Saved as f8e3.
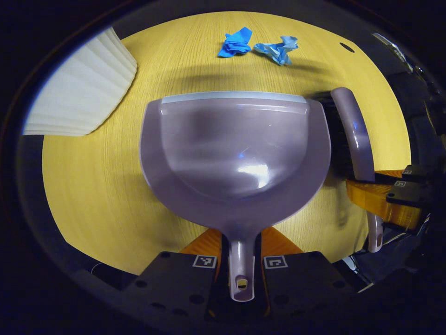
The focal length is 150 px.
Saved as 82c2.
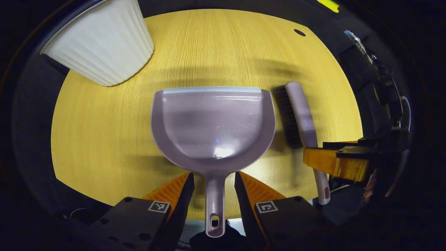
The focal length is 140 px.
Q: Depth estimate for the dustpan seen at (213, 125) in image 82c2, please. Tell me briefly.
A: Looks like 0.164 metres.
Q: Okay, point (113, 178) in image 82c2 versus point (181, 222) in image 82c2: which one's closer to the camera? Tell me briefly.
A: Point (181, 222) in image 82c2 is nearer the lens.
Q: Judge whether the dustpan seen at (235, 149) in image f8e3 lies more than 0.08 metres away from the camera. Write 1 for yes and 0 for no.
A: 1
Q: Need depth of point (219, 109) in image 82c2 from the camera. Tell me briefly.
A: It's about 0.164 metres away.
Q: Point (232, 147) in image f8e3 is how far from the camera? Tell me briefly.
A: It's roughly 0.164 metres from the lens.
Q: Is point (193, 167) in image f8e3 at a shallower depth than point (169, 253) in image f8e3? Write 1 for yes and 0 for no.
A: 0
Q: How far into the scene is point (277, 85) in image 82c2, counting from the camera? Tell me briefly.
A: Approximately 0.189 metres.
